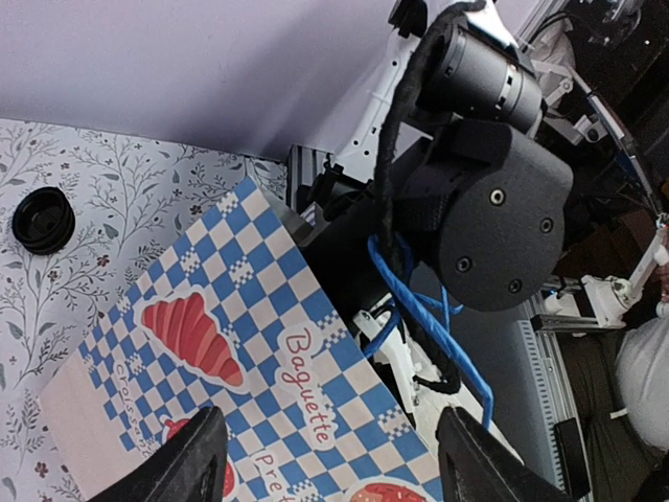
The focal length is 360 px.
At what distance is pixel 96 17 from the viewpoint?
1.348 ft

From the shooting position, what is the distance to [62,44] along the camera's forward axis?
429 millimetres

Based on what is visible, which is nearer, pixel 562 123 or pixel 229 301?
pixel 229 301

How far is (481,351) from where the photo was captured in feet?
1.816

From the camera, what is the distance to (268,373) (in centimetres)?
14.7

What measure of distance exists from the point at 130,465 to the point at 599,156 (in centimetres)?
355.0

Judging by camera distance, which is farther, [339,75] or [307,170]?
[307,170]

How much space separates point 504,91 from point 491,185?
96mm

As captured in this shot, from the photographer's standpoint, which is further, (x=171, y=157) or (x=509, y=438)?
(x=171, y=157)

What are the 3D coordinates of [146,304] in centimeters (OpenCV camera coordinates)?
(-10.3, 3.3, 18.0)

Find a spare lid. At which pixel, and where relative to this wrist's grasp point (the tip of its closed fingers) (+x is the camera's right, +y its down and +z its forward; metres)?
(43, 220), offset (-0.386, -0.087, 0.276)

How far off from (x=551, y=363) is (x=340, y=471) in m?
0.661

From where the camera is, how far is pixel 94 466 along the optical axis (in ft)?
0.598

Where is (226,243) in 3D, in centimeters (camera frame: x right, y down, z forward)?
(-5.0, -0.1, 16.5)

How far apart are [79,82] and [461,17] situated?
25.42 inches

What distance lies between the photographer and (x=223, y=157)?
0.599m

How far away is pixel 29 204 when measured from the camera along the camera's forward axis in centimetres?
36.0

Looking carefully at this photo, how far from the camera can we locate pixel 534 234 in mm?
118
